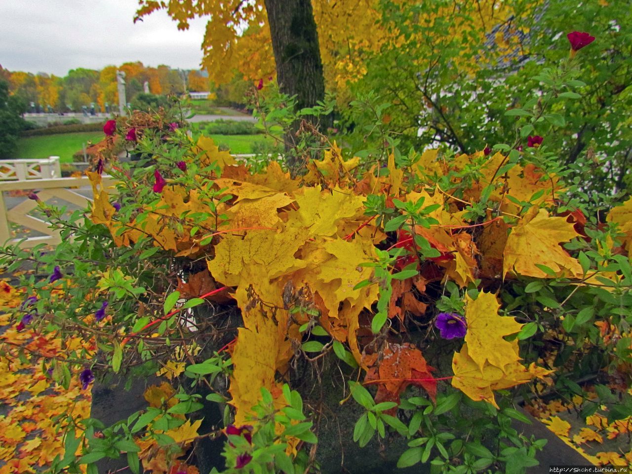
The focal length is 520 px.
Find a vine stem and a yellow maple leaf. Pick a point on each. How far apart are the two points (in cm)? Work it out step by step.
Vine stem: pixel (166, 316), depth: about 81.9 cm
Yellow maple leaf: pixel (487, 376), depth: about 79.4 cm
Difference in the image plane: about 50.5 cm
Depth difference = 81.9 - 79.4 = 2.5 cm
Straight-line distance = sqrt(difference in the image plane^2 + depth difference^2) = sqrt(50.5^2 + 2.5^2) = 50.6 cm
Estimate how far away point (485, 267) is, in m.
0.857
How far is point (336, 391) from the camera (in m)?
0.859
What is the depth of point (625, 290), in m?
0.804
